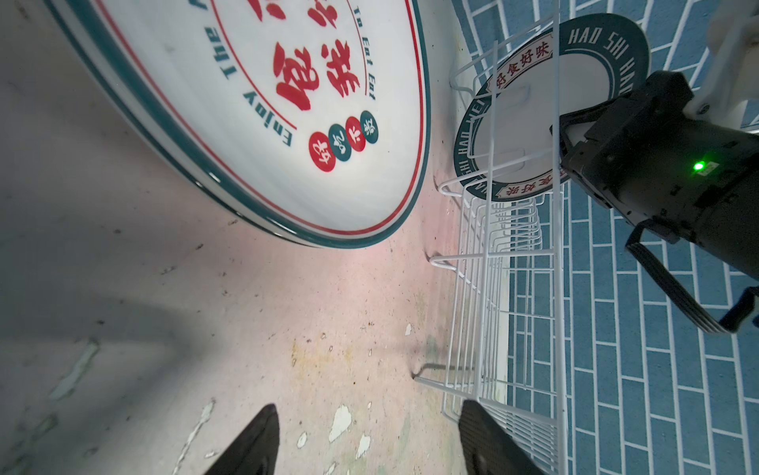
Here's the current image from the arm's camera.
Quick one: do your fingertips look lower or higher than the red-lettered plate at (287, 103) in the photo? lower
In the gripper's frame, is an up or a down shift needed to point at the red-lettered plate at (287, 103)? up
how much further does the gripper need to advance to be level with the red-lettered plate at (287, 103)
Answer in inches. 3.1 inches
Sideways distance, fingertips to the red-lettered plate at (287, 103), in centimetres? 3.6 centimetres left
